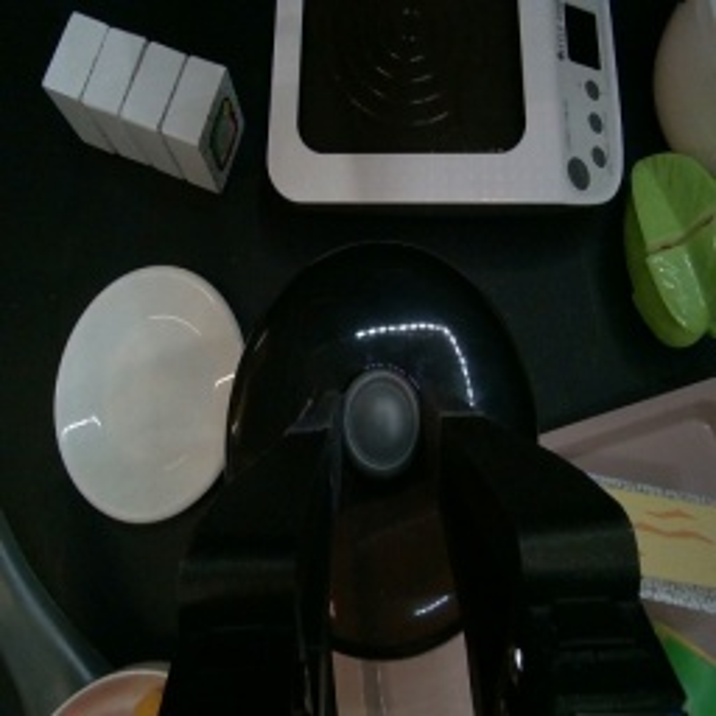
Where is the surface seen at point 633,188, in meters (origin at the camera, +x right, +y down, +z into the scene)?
(0.136, -0.063, 0.218)

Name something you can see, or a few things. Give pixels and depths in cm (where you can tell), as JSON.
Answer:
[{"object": "kitchen scale", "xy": [434, 102], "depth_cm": 22.7}, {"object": "black pot lid", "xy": [423, 325]}, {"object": "white disc", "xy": [158, 392], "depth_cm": 23.6}]

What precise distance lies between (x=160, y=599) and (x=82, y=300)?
5.34 inches

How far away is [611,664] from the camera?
6.5 cm

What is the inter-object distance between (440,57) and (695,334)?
163 mm

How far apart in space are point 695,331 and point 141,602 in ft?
0.941

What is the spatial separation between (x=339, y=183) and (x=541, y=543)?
16.9 cm

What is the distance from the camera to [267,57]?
0.916 ft

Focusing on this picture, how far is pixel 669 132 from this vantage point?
0.771ft

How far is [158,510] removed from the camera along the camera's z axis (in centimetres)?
22.2

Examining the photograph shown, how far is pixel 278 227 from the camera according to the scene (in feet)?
0.840

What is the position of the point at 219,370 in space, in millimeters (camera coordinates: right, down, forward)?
(-75, 6, 235)

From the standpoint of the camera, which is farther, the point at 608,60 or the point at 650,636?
the point at 608,60

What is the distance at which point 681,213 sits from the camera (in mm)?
211

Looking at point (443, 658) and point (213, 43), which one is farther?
point (213, 43)

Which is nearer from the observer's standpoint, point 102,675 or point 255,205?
point 102,675

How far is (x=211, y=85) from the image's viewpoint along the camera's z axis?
9.12 inches

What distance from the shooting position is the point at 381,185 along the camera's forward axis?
214 millimetres
